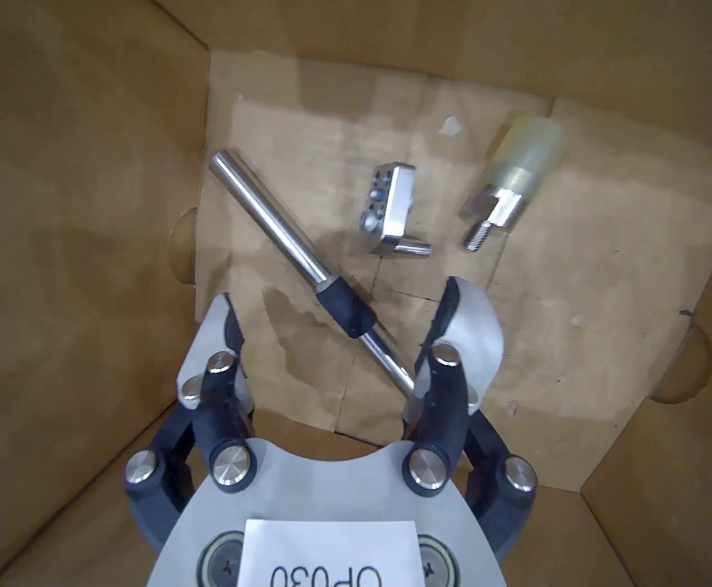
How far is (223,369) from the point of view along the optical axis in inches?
3.10

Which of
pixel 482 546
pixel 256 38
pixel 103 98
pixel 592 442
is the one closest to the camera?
pixel 482 546

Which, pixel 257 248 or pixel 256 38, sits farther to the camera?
pixel 257 248

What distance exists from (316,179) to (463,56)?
84 mm

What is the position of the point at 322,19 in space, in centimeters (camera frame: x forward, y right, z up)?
(9.6, -0.5, 10.2)

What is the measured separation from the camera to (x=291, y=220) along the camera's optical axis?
5.94 inches

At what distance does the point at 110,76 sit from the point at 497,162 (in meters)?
0.154

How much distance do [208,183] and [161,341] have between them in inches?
3.71

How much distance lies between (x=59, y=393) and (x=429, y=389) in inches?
5.46

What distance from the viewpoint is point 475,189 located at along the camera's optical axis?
12.5cm

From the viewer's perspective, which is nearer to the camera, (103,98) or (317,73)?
(103,98)

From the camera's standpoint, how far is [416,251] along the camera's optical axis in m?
0.133

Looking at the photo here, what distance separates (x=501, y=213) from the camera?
11.2 centimetres

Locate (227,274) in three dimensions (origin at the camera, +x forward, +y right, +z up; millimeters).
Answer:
(168, -70, 8)

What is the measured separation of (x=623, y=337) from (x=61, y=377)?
0.877 feet

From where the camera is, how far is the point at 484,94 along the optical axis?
4.61 inches

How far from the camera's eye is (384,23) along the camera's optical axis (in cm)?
9.1

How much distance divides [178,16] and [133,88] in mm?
40

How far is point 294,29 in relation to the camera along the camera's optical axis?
0.345ft

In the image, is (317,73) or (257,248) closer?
(317,73)

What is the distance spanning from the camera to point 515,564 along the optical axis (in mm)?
126

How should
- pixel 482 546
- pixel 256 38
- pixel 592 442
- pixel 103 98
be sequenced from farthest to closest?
pixel 592 442 → pixel 256 38 → pixel 103 98 → pixel 482 546

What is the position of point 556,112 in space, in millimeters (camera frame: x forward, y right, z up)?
(113, 101, 81)
